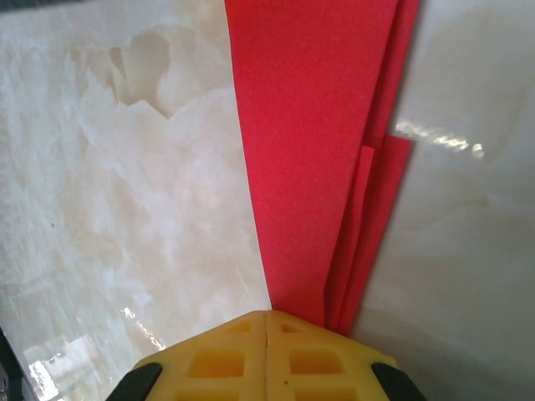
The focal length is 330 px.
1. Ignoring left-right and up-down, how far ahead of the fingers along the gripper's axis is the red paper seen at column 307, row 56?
The red paper seen at column 307, row 56 is 10 mm ahead.
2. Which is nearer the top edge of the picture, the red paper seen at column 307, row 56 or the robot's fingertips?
The red paper seen at column 307, row 56 is nearer the top of the picture than the robot's fingertips.
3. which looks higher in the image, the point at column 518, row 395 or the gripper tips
The gripper tips are higher in the image.
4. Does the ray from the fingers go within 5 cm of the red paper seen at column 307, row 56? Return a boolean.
false
